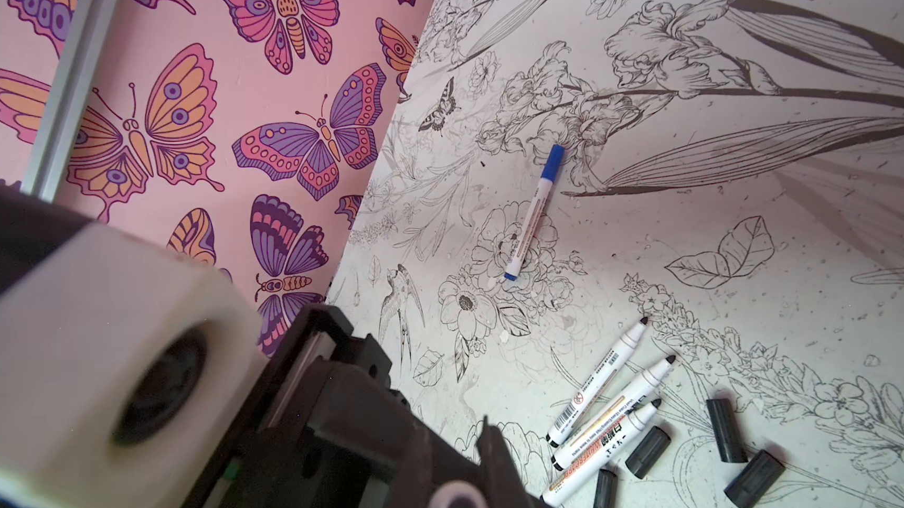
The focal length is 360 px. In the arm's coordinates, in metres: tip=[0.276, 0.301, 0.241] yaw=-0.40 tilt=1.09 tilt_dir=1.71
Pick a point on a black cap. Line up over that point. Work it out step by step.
Black cap: pixel (763, 469)
Going straight down, the gripper lands at: (450, 448)
Error right in the image: about 0.039 m
Error up in the image: about -0.025 m
Image right, in the arm's axes = (cos(yaw), sin(yaw)) = (cos(-0.40), sin(-0.40)) = (0.921, -0.389)
Image up, in the arm's axes = (-sin(yaw), cos(yaw)) = (0.389, 0.921)
Move = error right * image right + error up * image up = 0.039 * (0.921, -0.389) + (-0.025) * (0.389, 0.921) = (0.026, -0.038) m
Goal = tip + move = (0.276, 0.301) + (0.026, -0.038) = (0.302, 0.263) m
Length of the move = sqrt(0.026^2 + (-0.038)^2) = 0.046 m
Lined up to begin with (within 0.02 m)? 0.046 >= 0.02, so no
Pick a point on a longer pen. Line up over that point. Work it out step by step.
Longer pen: pixel (647, 380)
Going straight down, the gripper lands at: (450, 448)
Error right in the image: about -0.013 m (measured in the arm's xy plane; from this camera angle, the point appears right of the landing spot)
Error up in the image: about 0.024 m
Image right, in the arm's axes = (cos(yaw), sin(yaw)) = (cos(-0.40), sin(-0.40)) = (0.921, -0.389)
Image up, in the arm's axes = (-sin(yaw), cos(yaw)) = (0.389, 0.921)
Move = error right * image right + error up * image up = -0.013 * (0.921, -0.389) + 0.024 * (0.389, 0.921) = (-0.003, 0.027) m
Goal = tip + move = (0.276, 0.301) + (-0.003, 0.027) = (0.273, 0.328) m
Length of the move = sqrt((-0.003)^2 + 0.027^2) = 0.027 m
Lined up to begin with (within 0.02 m)? 0.027 >= 0.02, so no
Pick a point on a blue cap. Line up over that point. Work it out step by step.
Blue cap: pixel (553, 166)
Going straight down, the gripper lands at: (450, 448)
Error right in the image: about -0.061 m (measured in the arm's xy plane; from this camera angle, the point appears right of the landing spot)
Error up in the image: about 0.216 m
Image right, in the arm's axes = (cos(yaw), sin(yaw)) = (cos(-0.40), sin(-0.40)) = (0.921, -0.389)
Image up, in the arm's axes = (-sin(yaw), cos(yaw)) = (0.389, 0.921)
Move = error right * image right + error up * image up = -0.061 * (0.921, -0.389) + 0.216 * (0.389, 0.921) = (0.028, 0.223) m
Goal = tip + move = (0.276, 0.301) + (0.028, 0.223) = (0.304, 0.524) m
Length of the move = sqrt(0.028^2 + 0.223^2) = 0.225 m
Lined up to begin with (within 0.02 m)? 0.225 >= 0.02, so no
